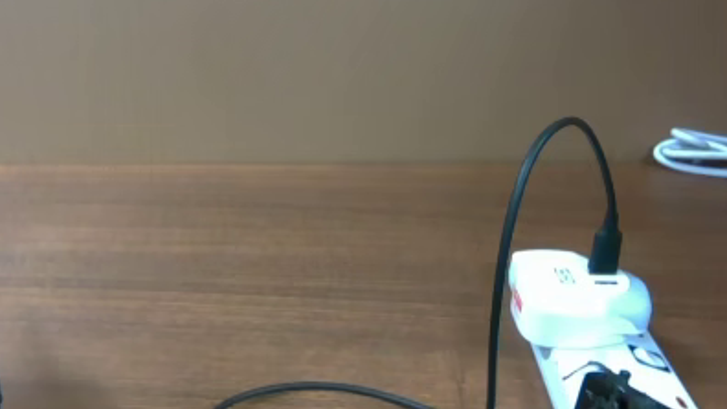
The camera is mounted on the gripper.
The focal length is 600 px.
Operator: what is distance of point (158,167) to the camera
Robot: 0.622 metres
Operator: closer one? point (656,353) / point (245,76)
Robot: point (656,353)
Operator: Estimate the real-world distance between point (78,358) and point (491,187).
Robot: 0.397 metres
